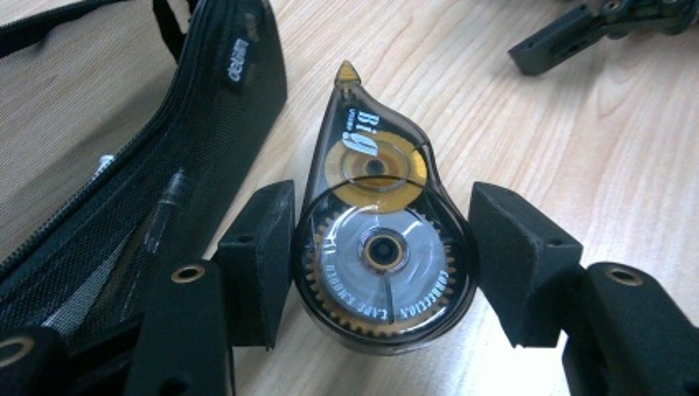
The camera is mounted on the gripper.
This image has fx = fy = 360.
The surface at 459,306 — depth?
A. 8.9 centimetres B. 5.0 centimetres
A.

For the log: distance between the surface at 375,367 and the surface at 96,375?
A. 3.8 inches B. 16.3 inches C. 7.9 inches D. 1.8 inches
A.

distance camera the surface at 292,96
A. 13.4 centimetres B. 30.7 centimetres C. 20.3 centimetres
C.

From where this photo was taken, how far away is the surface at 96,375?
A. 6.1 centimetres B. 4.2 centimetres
A.

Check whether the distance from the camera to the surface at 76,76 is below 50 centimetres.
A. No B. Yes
B.

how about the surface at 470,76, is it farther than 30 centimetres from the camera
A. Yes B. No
B.

